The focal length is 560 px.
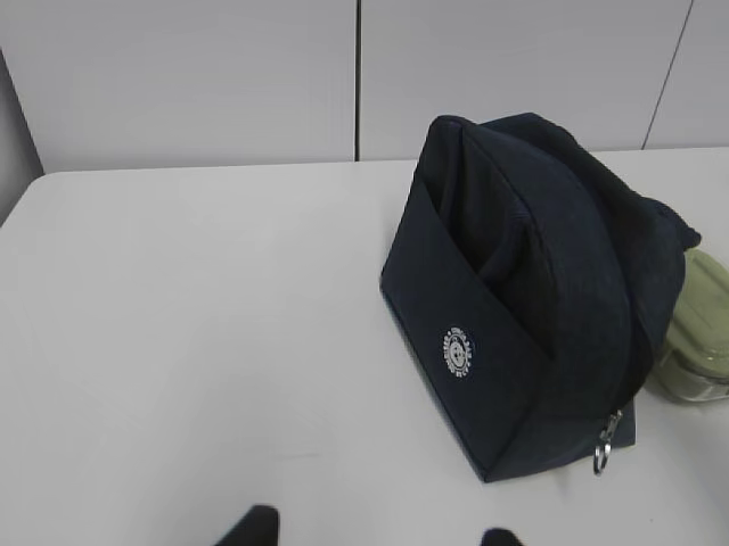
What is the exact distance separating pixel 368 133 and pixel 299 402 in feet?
1.264

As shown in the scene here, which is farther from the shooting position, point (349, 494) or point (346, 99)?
point (346, 99)

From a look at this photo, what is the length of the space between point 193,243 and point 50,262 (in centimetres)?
13.3

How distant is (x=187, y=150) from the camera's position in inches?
27.28

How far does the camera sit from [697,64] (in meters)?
0.707

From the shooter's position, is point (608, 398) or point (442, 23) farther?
point (442, 23)

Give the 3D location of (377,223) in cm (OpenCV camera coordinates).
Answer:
(1.5, -3.4, 61.5)

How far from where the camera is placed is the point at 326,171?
0.691 m

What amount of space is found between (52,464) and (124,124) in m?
0.408

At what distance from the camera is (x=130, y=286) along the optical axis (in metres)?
0.528

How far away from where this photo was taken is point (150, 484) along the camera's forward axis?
0.382m

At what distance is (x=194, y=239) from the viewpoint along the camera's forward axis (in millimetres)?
583

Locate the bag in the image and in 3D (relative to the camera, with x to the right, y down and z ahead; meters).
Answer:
[535,296], at (0.103, 0.025, 0.337)

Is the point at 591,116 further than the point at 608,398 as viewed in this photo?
Yes

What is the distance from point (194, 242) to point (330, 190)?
170 millimetres

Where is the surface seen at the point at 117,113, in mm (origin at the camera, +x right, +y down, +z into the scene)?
(-284, -163, 652)

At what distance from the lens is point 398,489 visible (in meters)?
0.385

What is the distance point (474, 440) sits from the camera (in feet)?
1.287
